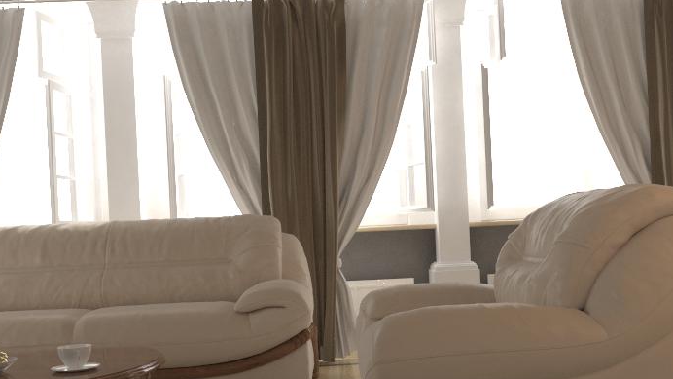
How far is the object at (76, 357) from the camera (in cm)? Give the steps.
Edges: (57, 349), (91, 349)
Real size ≈ 10.9 cm
Size in the image = 91 − 57 = 34 px
Focal length ≈ 860 px
Depth = focal length × real size / size in the image = 860 × 10.9 / 34 = 275.7 cm
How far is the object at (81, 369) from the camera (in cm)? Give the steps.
Edges: (50, 370), (99, 365)
Real size ≈ 15.5 cm
Size in the image = √((99 − 50)² + (370 − 365)²) = 49 px
Depth = focal length × real size / size in the image = 860 × 15.5 / 49 = 272.0 cm
